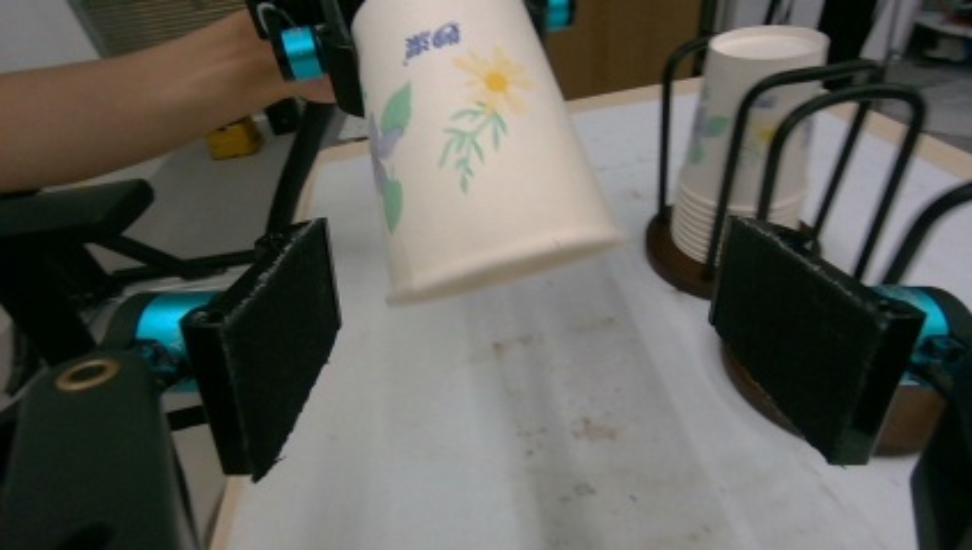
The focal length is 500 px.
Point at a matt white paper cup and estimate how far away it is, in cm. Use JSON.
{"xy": [498, 214], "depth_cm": 11.1}
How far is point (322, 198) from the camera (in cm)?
46.6
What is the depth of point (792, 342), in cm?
7.7
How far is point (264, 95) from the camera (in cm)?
32.9
